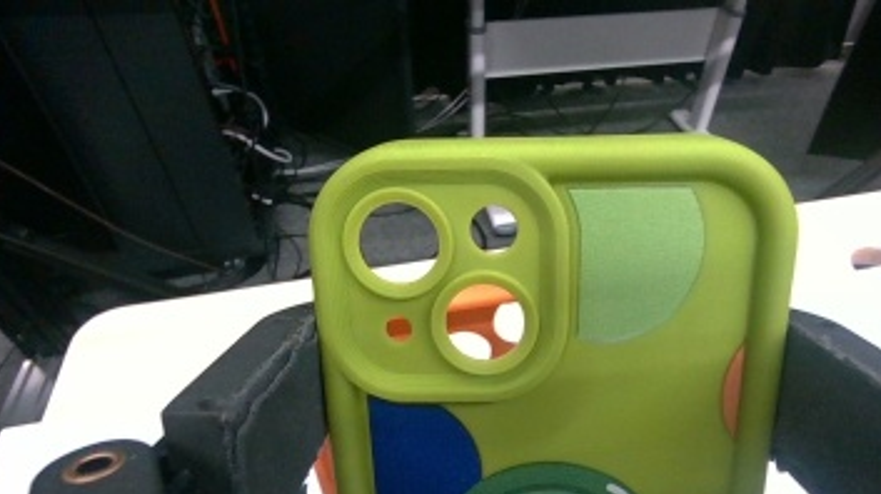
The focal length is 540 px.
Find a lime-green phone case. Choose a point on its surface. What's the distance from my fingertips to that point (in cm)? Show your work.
Where the fingertips would meet: pixel (540, 336), depth ≈ 11.4 cm
Lime-green phone case: pixel (550, 455), depth ≈ 8.2 cm
Forward = object depth - fingertip depth = 8.2 - 11.4 = -3.2 cm
Right of the fingertips ≈ -0.1 cm
Down from the fingertips ≈ 1.6 cm
Total distance = √(forward² + right² + down²) = √((-3.2)² + (-0.1)² + 1.6²) = 3.6 cm
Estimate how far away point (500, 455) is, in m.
0.082
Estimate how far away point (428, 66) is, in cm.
183.0
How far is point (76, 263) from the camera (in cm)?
102.8
